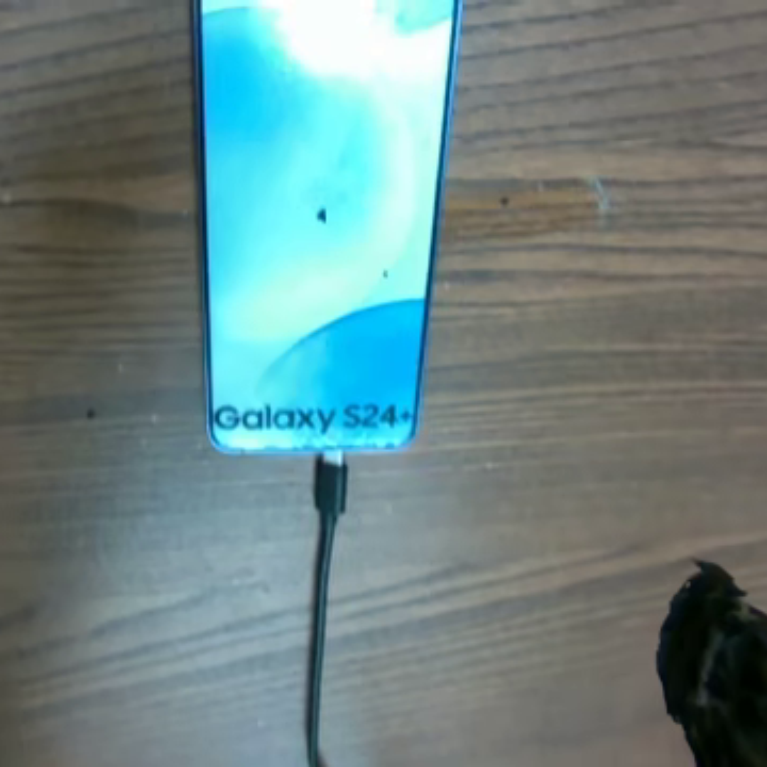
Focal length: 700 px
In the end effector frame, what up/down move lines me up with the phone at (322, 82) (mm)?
Offset is 63 mm up.
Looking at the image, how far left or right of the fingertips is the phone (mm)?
Should be 9 mm to the right.
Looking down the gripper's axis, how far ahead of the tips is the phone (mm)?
149 mm.
